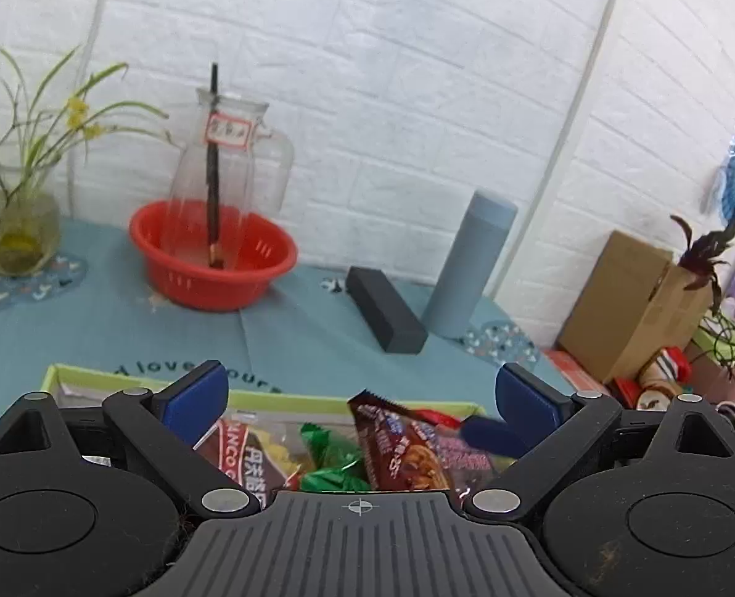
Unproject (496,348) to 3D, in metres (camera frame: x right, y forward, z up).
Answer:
(0.175, 0.608, -0.070)

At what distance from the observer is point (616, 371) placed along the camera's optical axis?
30.24 inches

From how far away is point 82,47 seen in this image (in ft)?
1.324

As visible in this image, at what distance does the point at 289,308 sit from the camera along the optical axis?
1.711 ft

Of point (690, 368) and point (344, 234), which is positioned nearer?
point (344, 234)

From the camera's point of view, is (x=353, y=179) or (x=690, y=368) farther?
(x=690, y=368)

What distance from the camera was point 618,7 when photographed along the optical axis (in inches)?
21.23

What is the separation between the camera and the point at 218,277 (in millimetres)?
415

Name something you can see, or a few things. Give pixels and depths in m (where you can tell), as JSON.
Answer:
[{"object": "green-rimmed box", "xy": [73, 374], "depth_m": 0.217}, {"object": "green wrapper", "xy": [332, 458], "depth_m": 0.225}, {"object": "blue-grey bottle", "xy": [471, 264], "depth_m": 0.550}, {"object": "black box", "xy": [386, 318], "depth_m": 0.522}, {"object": "red basket", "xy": [213, 258]}, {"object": "glass pitcher", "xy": [227, 162]}]

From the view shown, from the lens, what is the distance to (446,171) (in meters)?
0.631

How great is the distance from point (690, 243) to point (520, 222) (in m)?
0.368

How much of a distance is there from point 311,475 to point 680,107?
910mm

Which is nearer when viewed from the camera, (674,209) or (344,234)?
(344,234)

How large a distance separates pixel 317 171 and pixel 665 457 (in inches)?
22.02

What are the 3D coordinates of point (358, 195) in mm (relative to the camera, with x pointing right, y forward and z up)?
(-12, 614, 139)

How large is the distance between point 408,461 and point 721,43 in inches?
40.21

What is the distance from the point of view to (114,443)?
0.086 meters

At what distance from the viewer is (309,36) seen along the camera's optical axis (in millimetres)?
481
